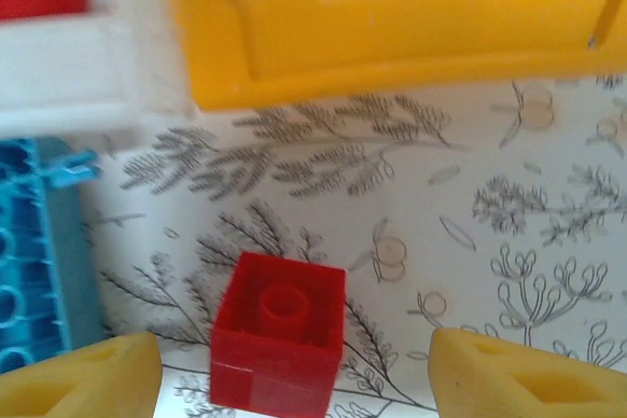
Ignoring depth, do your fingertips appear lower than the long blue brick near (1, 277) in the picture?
Yes.
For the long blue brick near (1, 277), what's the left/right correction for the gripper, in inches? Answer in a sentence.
Seen from the wrist camera, the long blue brick near (1, 277) is offset from the fingertips by 3.1 in left.
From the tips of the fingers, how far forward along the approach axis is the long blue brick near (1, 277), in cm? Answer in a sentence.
In the gripper's forward direction, the gap from the tips to the long blue brick near (1, 277) measures 2.3 cm.
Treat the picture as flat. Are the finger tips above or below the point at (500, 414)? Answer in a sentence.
The finger tips appear above the point at (500, 414) in the picture.
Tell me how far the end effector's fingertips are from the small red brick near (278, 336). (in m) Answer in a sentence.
The gap between the jaw tips and the small red brick near (278, 336) is about 0.014 m.
